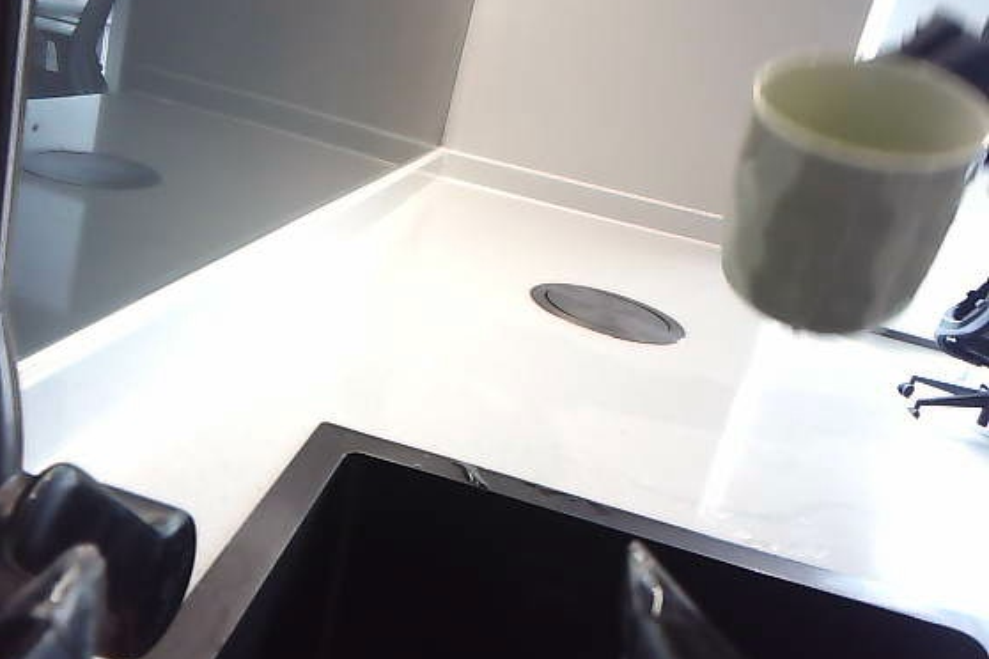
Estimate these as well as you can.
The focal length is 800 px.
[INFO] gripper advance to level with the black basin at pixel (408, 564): 0.26 meters
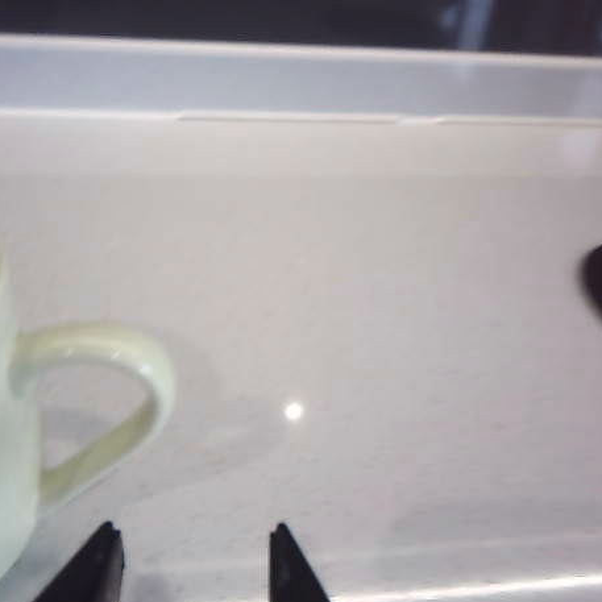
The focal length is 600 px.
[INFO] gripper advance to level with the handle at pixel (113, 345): 0.05 meters
